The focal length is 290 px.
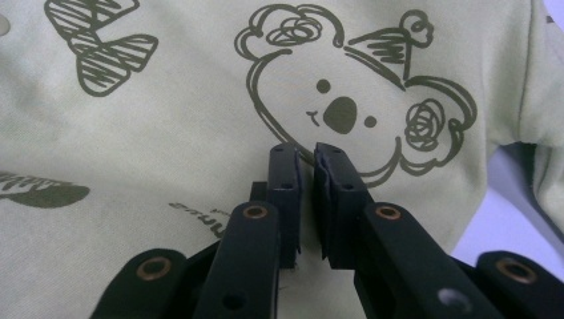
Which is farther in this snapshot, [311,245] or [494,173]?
[494,173]

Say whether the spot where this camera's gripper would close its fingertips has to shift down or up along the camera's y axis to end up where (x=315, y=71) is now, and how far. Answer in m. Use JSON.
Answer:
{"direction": "up", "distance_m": 0.045}

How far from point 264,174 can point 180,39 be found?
70mm

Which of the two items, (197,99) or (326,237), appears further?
(197,99)

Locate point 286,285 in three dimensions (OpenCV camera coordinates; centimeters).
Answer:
(0.2, 3.8, 8.7)

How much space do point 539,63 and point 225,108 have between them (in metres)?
0.12

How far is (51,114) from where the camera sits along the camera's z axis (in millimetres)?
107

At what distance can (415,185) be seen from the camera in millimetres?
121

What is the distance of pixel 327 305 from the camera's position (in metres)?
0.09

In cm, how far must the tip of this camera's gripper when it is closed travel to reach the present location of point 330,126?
2.5

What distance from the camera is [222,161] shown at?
0.09 m

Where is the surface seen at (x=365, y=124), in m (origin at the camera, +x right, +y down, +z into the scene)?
(0.036, -0.015, 0.124)

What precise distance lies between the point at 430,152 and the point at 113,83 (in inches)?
5.25

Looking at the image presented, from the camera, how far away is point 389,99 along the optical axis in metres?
0.13

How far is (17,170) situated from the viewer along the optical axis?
0.09 m

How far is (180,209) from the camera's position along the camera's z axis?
0.09 meters

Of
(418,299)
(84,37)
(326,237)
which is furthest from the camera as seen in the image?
(84,37)

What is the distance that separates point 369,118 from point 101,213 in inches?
4.11

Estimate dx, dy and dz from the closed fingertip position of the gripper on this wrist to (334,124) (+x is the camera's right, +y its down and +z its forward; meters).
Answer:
(0.013, -0.021, 0.009)

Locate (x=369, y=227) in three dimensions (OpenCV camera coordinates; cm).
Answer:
(2.1, 1.6, 6.8)

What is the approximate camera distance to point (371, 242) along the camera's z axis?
6.5 centimetres

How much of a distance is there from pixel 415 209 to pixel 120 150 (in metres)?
0.11

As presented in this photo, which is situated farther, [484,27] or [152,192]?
[484,27]

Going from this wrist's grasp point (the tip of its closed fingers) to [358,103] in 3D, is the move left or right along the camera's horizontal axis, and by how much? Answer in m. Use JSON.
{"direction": "right", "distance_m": 0.025}

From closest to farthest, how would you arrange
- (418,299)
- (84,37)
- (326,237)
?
(418,299), (326,237), (84,37)

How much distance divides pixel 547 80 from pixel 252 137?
0.12 metres

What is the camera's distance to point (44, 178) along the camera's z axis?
0.284 ft
